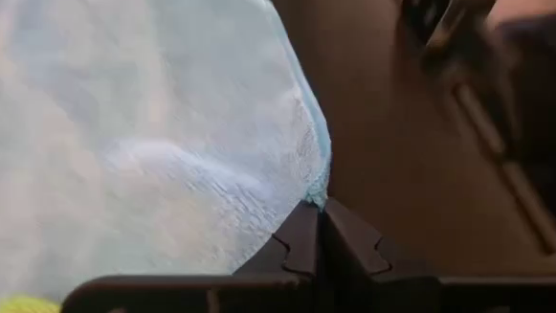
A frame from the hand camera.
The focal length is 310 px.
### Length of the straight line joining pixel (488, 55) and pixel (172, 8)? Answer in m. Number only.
0.210

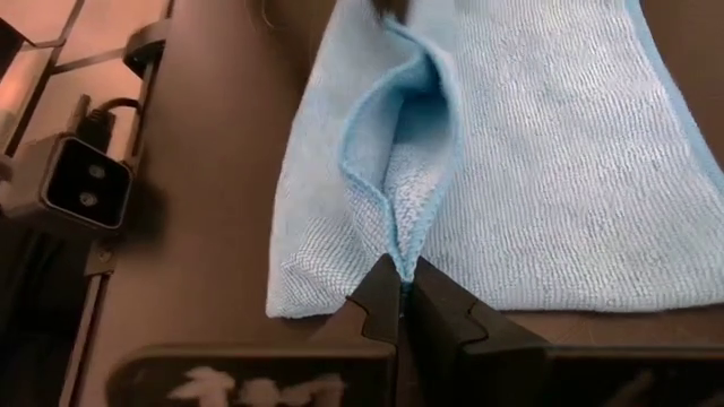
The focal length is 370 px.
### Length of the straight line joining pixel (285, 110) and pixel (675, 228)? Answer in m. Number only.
0.203

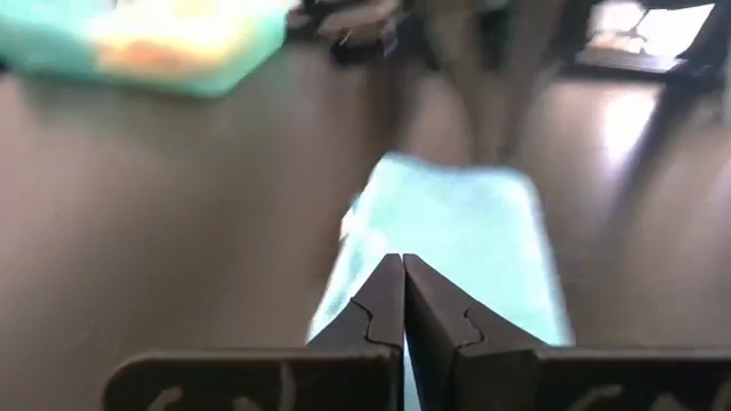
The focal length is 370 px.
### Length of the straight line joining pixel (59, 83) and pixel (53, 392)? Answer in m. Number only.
0.331

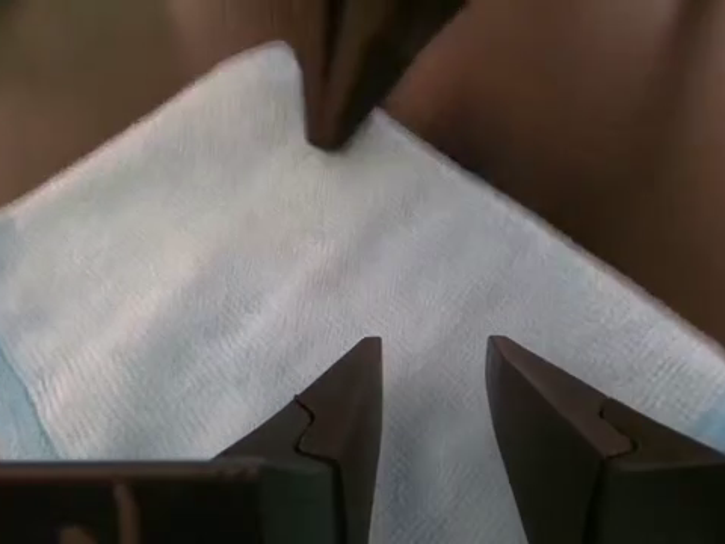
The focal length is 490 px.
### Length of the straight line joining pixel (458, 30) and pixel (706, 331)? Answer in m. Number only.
0.162

